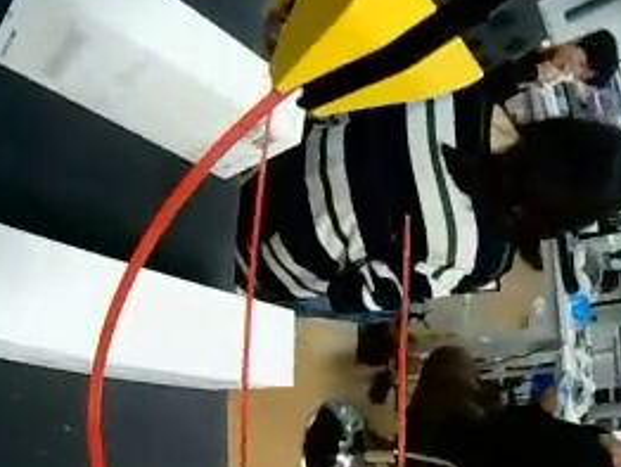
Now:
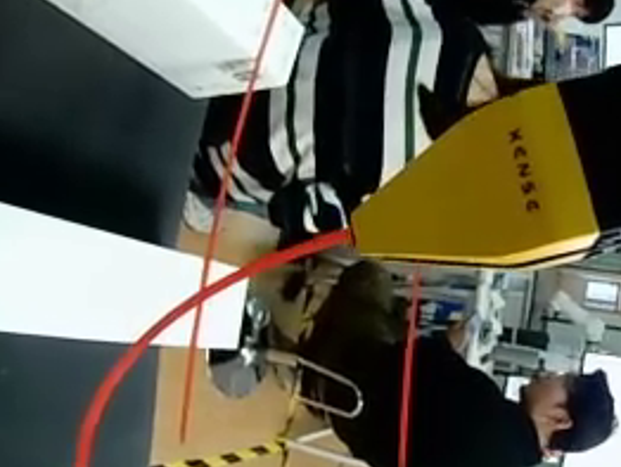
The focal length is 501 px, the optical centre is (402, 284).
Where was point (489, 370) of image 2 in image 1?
[588, 426]
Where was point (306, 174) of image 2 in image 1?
[357, 255]
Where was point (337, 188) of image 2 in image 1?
[389, 261]
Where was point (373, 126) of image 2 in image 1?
[407, 193]
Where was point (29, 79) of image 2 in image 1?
[70, 166]
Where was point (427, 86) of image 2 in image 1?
[450, 144]
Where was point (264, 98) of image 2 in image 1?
[302, 190]
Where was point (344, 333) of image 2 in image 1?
[434, 415]
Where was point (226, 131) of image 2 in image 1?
[274, 229]
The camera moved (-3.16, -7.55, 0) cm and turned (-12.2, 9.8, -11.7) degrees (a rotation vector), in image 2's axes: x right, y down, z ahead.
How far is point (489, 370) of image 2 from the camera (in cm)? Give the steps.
In image 1: (588, 426)
Lens distortion: too large to triangulate
Depth ≈ 200.6 cm
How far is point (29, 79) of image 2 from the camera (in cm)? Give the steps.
In image 1: (70, 166)
Lens distortion: too large to triangulate
Depth ≈ 25.6 cm
